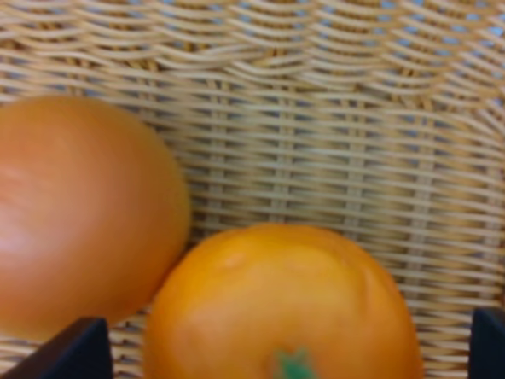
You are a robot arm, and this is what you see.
Move the end effector until it points at the light tan basket at column 380, row 121 — how far in each direction, sideways and vertical (mm)?
36 mm right and 31 mm up, then it's aligned.
Tell me the sideways distance I'd have to cover to line up with the round orange fruit at column 275, row 316. Answer in mm.
My estimate is 4 mm left.
